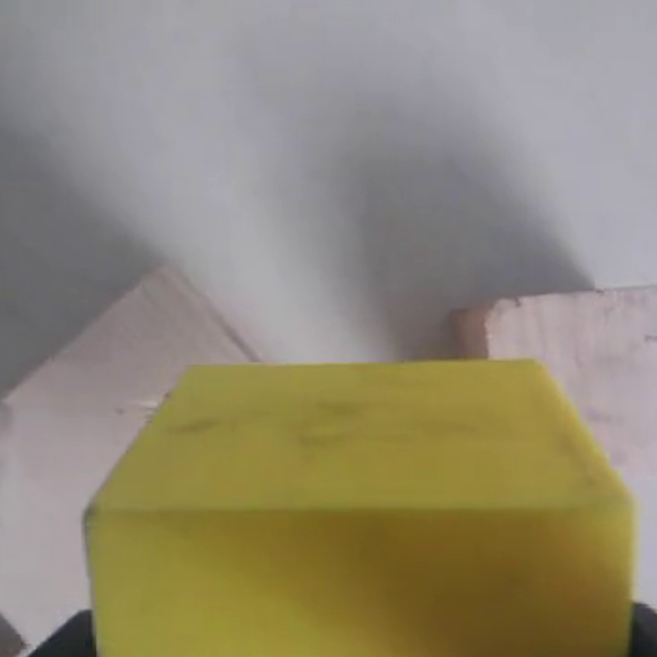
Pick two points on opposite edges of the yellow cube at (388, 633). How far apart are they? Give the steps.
Physical size ≈ 5.3 cm
Endpoints: (99, 633), (627, 633)
Apparent size = 627 - 99 = 528 px
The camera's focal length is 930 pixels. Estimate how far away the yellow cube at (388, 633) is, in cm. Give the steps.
Depth = focal length * physical size / apparent size = 930 * 5.3 / 528 = 9.3 cm
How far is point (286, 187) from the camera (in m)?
0.288
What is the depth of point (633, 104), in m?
0.292
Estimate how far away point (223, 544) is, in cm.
9.0
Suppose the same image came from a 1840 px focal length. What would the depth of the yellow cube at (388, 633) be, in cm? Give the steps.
Depth = focal length * physical size / apparent size = 1840 * 5.3 / 528 = 18.5 cm
